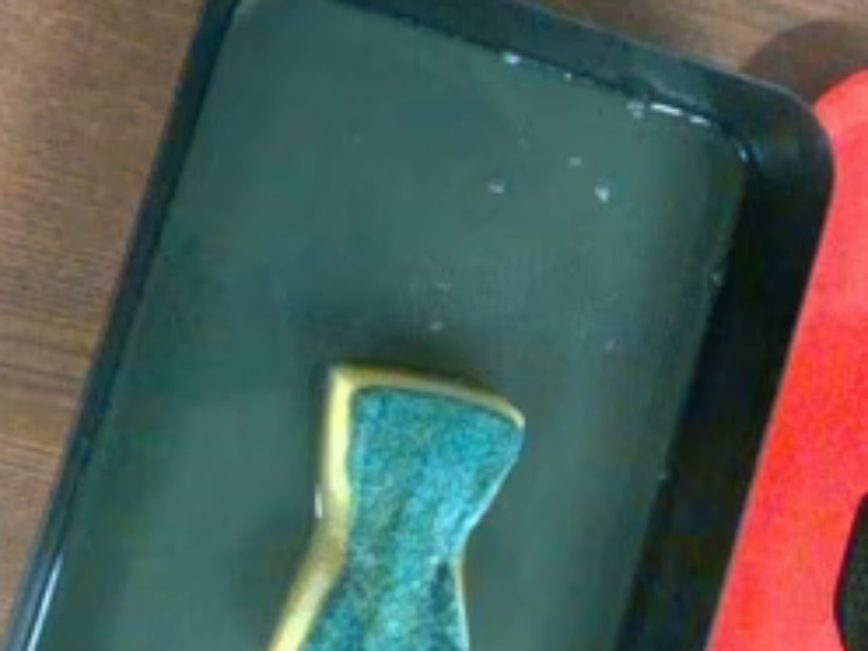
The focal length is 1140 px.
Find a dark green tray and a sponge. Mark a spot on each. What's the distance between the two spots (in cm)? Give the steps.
Dark green tray: at (484, 197), depth ≈ 35.1 cm
Sponge: at (421, 435), depth ≈ 31.8 cm
Gap across the image ≈ 6.9 cm
Depth gap = 35.1 - 31.8 = 3.3 cm
Total distance = sqrt(gap across the image^2 + depth gap^2) = sqrt(6.9^2 + 3.3^2) = 7.6 cm
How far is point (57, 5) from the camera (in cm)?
34.4
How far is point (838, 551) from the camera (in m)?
0.36
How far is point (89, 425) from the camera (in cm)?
32.3
